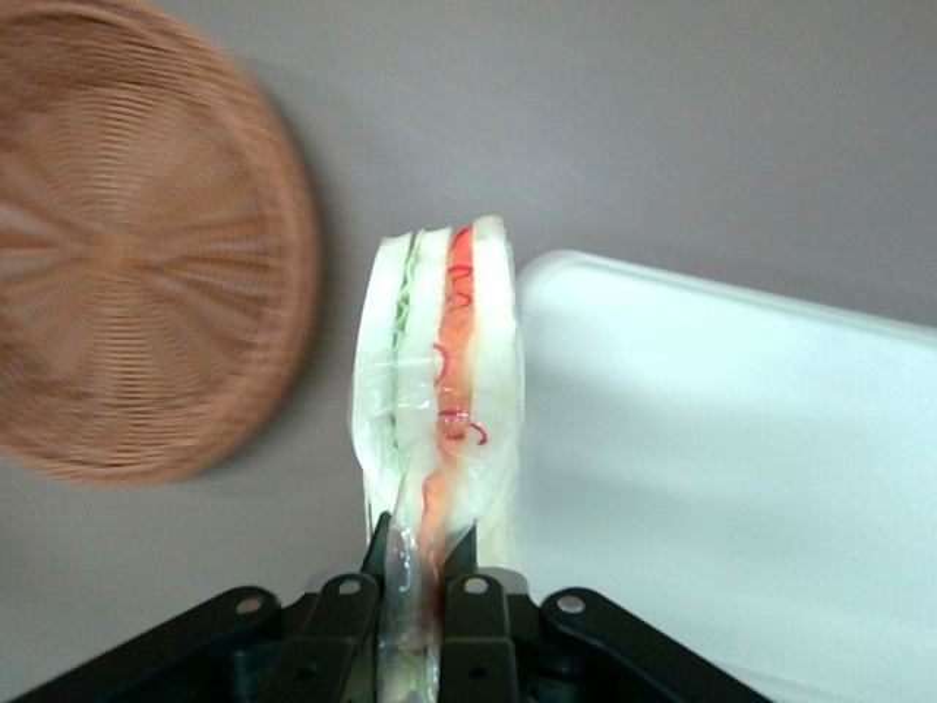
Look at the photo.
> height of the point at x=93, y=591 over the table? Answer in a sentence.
The point at x=93, y=591 is 0.0 cm above the table.
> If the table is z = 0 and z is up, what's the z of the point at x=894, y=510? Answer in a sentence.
Relative to the table, the height of the point at x=894, y=510 is 0.0 cm.
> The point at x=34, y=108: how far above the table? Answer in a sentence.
Relative to the table, the height of the point at x=34, y=108 is 1.6 cm.
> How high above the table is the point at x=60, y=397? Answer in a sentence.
Relative to the table, the height of the point at x=60, y=397 is 1.8 cm.
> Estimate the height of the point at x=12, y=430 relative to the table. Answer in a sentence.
Measured up from the table, the point at x=12, y=430 is at 4.5 cm.
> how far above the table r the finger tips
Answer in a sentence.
The fingertips are 21.5 cm off the table.
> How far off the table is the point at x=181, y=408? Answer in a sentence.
Measured up from the table, the point at x=181, y=408 is at 1.8 cm.
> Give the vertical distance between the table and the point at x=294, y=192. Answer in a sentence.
Relative to the table, the height of the point at x=294, y=192 is 5.5 cm.
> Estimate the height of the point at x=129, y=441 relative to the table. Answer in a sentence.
Measured up from the table, the point at x=129, y=441 is at 3.3 cm.
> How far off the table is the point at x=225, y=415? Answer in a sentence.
Measured up from the table, the point at x=225, y=415 is at 4.1 cm.
